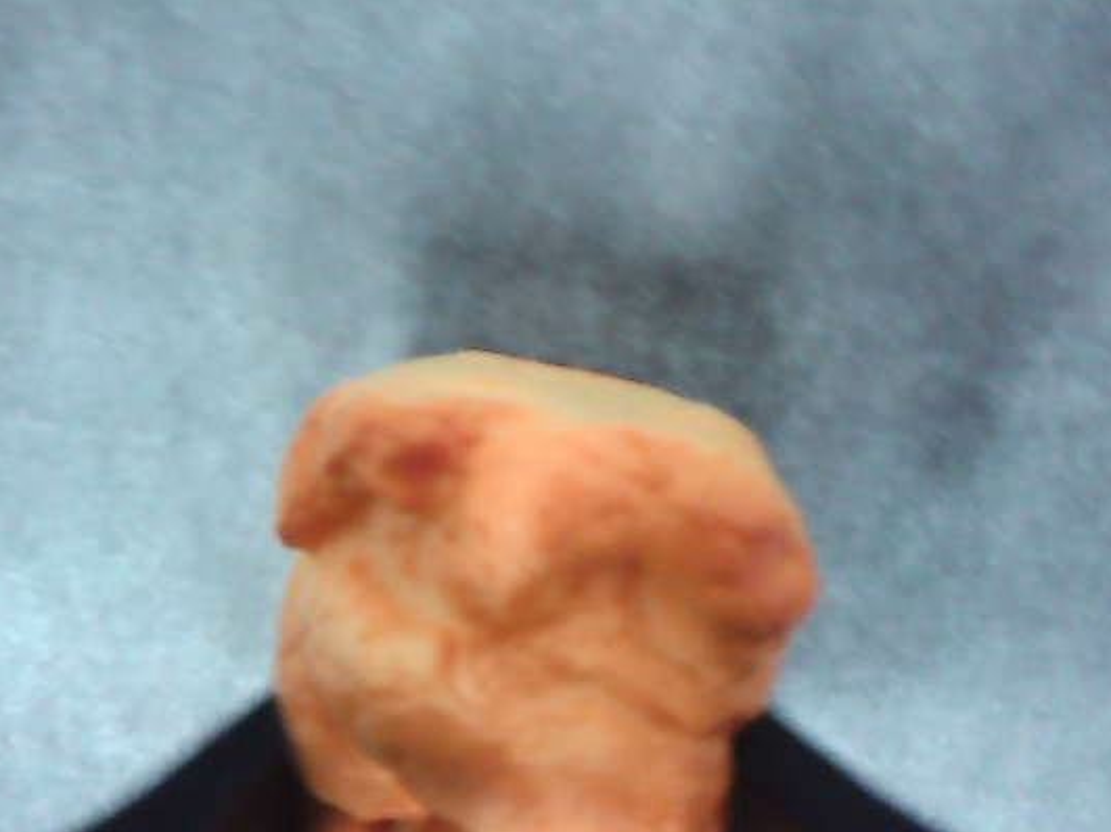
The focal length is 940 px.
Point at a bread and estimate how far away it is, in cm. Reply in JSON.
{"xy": [526, 653], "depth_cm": 7.9}
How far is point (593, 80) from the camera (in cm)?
10.8
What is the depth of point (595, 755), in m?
0.078
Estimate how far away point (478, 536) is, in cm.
7.8
